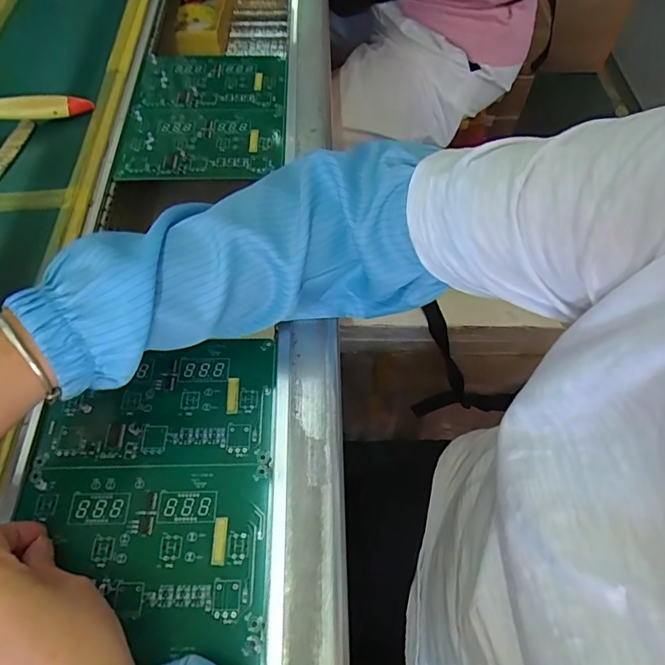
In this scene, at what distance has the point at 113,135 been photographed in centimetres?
53.8

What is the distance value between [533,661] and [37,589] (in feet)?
0.861

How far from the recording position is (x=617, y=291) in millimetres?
240

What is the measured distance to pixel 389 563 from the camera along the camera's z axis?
562mm

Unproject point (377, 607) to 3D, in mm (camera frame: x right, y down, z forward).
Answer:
(52, 315, 546)

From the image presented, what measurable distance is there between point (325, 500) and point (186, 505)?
9.7 cm

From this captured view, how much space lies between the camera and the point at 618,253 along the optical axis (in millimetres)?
227

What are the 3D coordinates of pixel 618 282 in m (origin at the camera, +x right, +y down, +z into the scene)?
(0.142, -0.025, 0.237)

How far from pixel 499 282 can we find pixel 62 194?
423 millimetres

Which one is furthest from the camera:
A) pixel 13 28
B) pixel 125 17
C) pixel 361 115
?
pixel 361 115

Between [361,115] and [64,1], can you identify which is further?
[361,115]

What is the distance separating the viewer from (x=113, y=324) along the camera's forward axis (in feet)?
0.883

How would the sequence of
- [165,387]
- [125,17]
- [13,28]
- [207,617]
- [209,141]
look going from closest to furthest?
[207,617], [165,387], [209,141], [125,17], [13,28]

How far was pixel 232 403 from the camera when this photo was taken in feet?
1.206

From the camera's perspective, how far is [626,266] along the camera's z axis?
229 mm

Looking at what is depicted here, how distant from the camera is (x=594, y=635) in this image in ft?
0.778

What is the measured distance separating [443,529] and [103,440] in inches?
12.11

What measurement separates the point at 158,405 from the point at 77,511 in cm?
8.8

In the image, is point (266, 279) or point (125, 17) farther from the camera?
point (125, 17)

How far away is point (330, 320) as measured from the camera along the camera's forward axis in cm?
39.6

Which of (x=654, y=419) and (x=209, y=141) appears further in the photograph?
(x=209, y=141)

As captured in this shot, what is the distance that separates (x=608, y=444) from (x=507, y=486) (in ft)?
0.217

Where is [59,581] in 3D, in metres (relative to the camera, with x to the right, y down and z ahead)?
(-0.148, 0.136, 0.260)
